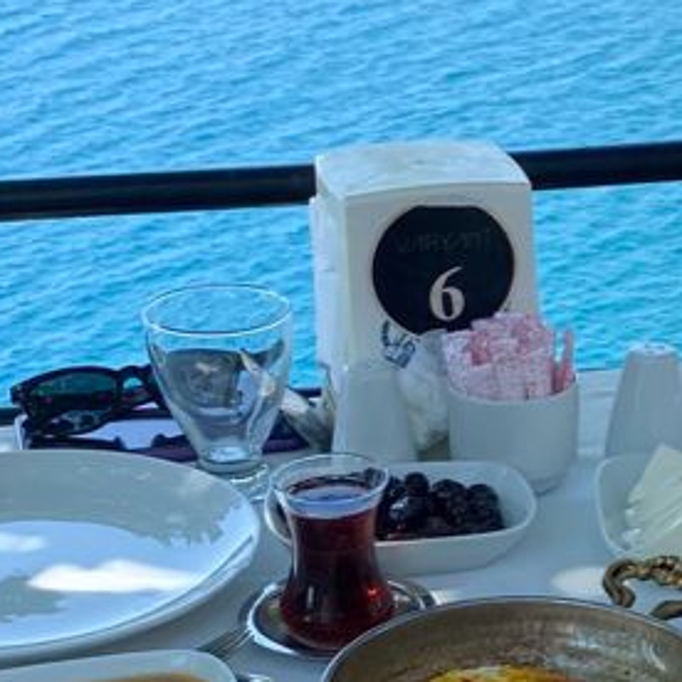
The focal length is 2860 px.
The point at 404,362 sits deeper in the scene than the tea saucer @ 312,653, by 0.25 m.
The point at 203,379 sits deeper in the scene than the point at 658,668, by 0.22 m.
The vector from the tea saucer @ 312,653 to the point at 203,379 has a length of 0.24 m.
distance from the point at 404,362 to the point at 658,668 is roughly 0.38 m
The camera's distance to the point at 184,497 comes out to 1.58 m.
